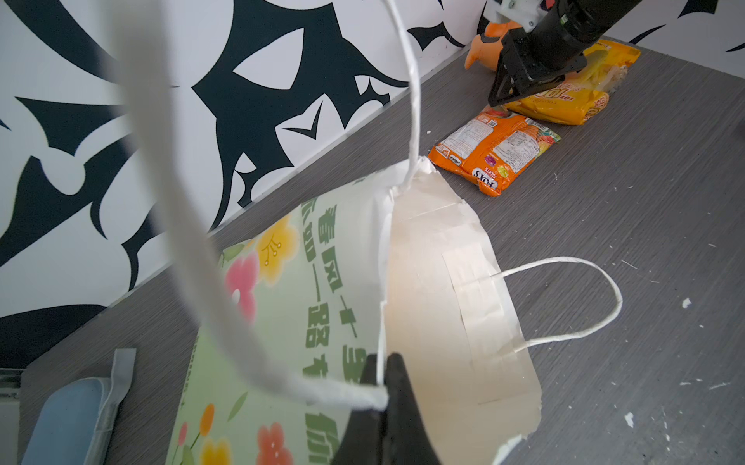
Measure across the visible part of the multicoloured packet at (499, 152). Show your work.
Physical size ~ 10.9 cm
Endpoints: (470, 121), (519, 174)
Apparent size = sqrt((519 - 470)**2 + (174 - 121)**2) = 72 px
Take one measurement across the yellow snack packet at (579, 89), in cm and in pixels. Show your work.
Physical size ~ 18.3 cm
Endpoints: (537, 118), (638, 50)
Apparent size = sqrt((638 - 537)**2 + (118 - 50)**2) = 122 px
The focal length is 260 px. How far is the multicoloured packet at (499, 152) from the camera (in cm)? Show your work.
Depth = focal length * physical size / apparent size = 260 * 10.9 / 72 = 39.4 cm
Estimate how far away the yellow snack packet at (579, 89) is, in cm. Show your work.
Depth = focal length * physical size / apparent size = 260 * 18.3 / 122 = 39.0 cm
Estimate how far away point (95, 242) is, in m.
0.376
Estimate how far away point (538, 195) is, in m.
0.371
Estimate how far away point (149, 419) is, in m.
0.321
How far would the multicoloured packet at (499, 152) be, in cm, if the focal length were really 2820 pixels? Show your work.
Depth = focal length * physical size / apparent size = 2820 * 10.9 / 72 = 426.9 cm
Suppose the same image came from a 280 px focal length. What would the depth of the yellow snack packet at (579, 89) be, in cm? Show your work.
Depth = focal length * physical size / apparent size = 280 * 18.3 / 122 = 42.0 cm
